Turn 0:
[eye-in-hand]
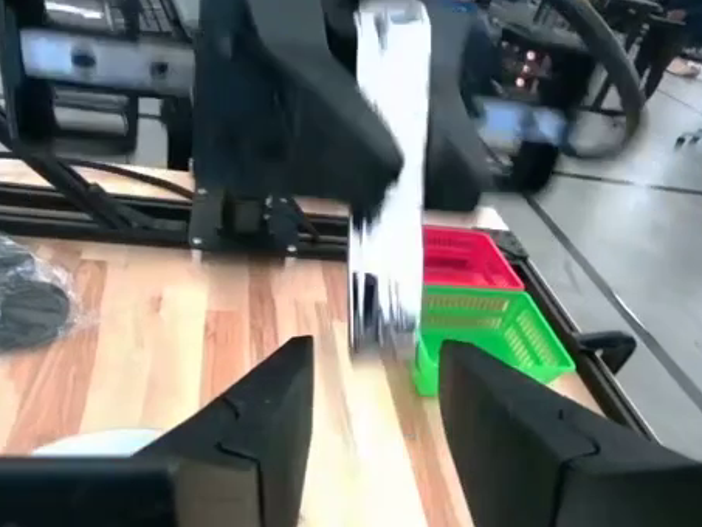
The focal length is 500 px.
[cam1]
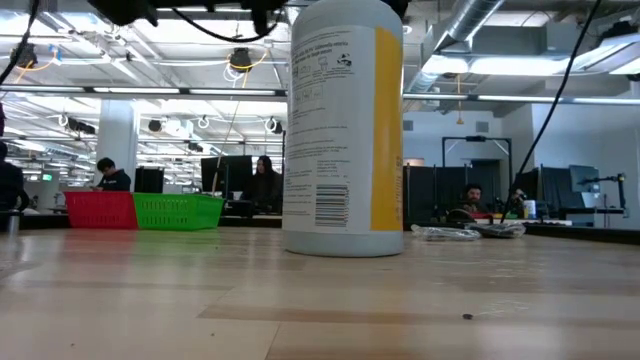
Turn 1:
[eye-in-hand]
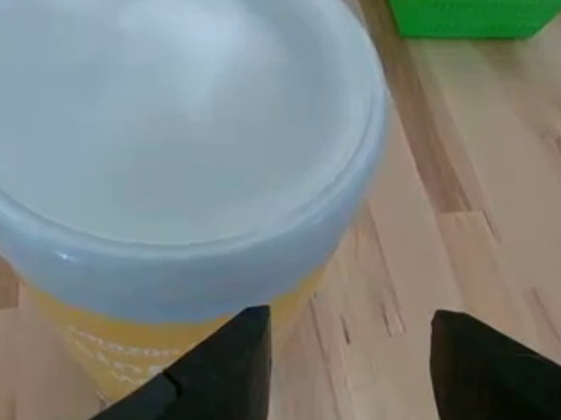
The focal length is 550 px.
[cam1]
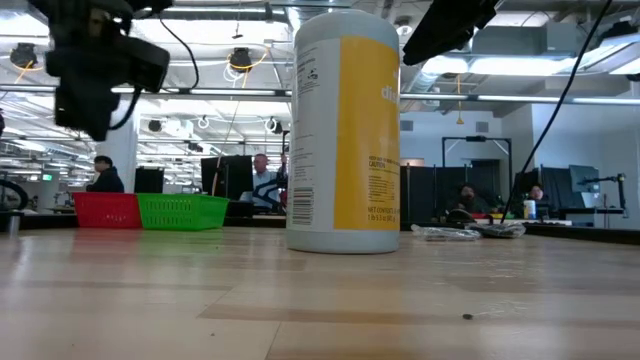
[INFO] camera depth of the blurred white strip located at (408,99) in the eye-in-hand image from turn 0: 12.8 cm.
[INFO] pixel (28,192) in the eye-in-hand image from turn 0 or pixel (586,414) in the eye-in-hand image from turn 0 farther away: Pixel (28,192) in the eye-in-hand image from turn 0.
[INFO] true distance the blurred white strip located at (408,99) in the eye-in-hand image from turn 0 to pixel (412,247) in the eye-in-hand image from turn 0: 4.2 cm.
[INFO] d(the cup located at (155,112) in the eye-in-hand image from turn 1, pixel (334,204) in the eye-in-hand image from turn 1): 4.4 cm.
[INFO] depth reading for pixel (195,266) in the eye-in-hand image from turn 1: 10.9 cm.
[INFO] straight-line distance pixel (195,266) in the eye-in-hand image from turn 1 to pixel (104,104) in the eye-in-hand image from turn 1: 4.3 cm.
